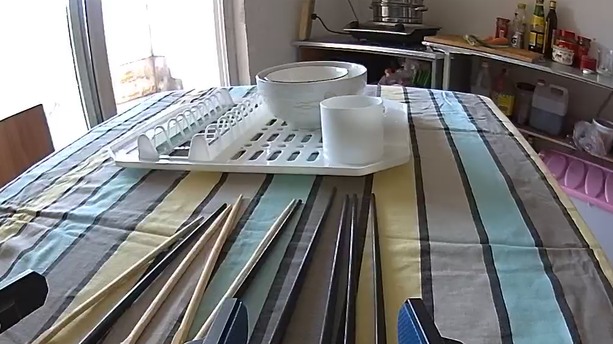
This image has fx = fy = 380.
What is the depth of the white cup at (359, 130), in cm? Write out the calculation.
True span ≈ 6.4 cm
Edges: (322, 130), (383, 130)
Span in the image = 383 - 322 = 61 px
Depth = focal length · true span / span in the image = 380 · 6.4 / 61 = 39.9 cm
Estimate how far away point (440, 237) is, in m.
0.301
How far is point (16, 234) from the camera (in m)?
0.318
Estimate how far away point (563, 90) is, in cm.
128.6
